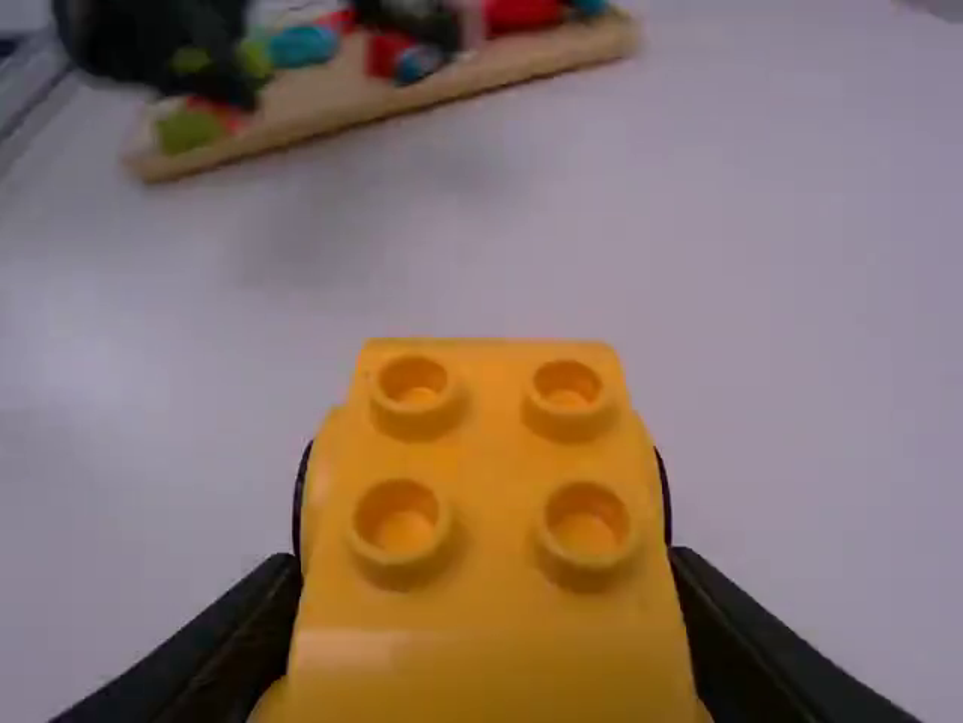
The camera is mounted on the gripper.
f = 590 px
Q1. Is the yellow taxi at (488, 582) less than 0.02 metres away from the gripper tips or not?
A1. No

